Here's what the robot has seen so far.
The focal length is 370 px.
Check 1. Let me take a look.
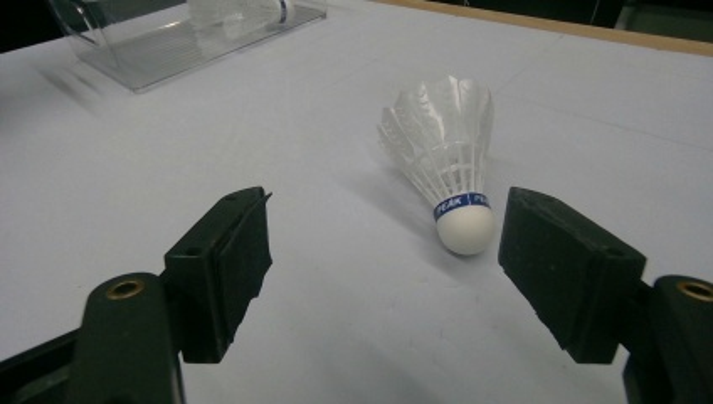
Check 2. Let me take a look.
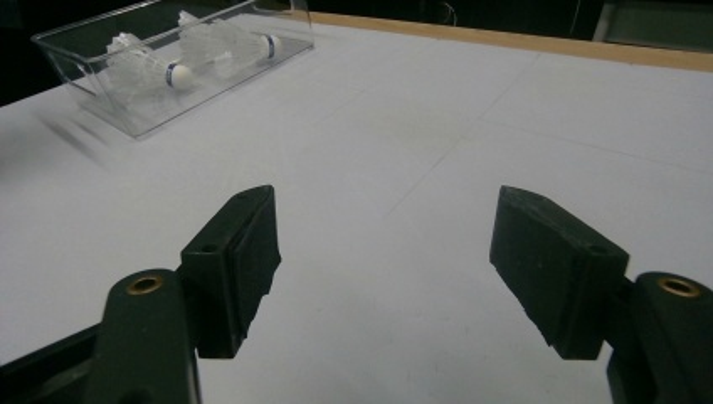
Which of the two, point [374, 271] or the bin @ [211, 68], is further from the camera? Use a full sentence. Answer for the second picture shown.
As for point [374, 271] and the bin @ [211, 68], the farther away is the bin @ [211, 68].
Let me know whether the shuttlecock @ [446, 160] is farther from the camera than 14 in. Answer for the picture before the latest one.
No
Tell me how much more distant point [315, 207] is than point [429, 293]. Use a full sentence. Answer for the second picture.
Taking point [429, 293] as the reference, point [315, 207] is farther away by 2.3 in.
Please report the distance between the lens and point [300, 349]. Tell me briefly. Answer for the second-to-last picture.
The camera depth at point [300, 349] is 5.6 in.
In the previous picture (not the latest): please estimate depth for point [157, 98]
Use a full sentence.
From where the picture was taken, point [157, 98] is about 12.2 in away.
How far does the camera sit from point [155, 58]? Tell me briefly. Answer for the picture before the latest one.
Point [155, 58] is at a depth of 12.6 in.
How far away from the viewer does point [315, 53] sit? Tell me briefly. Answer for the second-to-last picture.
Point [315, 53] sits 14.1 in from the camera.
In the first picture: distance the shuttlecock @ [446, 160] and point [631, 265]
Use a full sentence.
The distance separating the shuttlecock @ [446, 160] and point [631, 265] is roughly 4.1 in.
